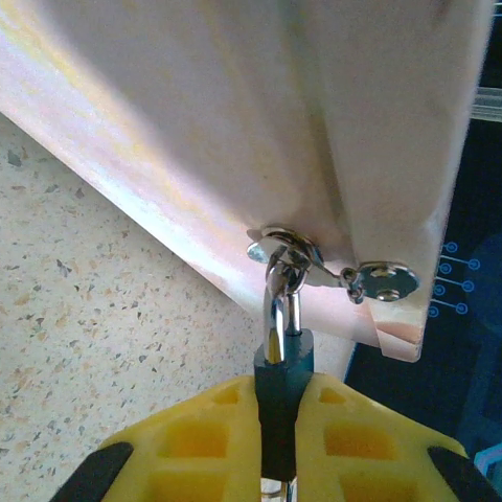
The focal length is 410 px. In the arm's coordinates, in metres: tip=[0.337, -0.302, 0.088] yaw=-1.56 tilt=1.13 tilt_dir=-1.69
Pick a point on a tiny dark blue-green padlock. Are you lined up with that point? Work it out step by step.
Tiny dark blue-green padlock: at (279, 385)
Spot straight below the gripper: (54, 305)
Offset right in the image ≈ -0.008 m (measured in the arm's xy plane; from this camera angle, the point appears right of the landing spot)
Offset up in the image ≈ 0.016 m (measured in the arm's xy plane; from this camera angle, the point appears below the landing spot)
Image right, in the arm's axes = (cos(yaw), sin(yaw)) = (cos(-1.56), sin(-1.56)) = (0.011, -1.000)
Image up, in the arm's axes = (-sin(yaw), cos(yaw)) = (1.000, 0.011)
Move = offset right · image right + offset up · image up = -0.008 · (0.011, -1.000) + 0.016 · (1.000, 0.011) = (0.016, 0.008) m
New position = tip + move = (0.337, -0.302) + (0.016, 0.008) = (0.353, -0.294) m
Distance to move = √(0.016² + 0.008²) = 0.018 m
Lined up (within 0.02 m)? 0.018 < 0.02, so yes
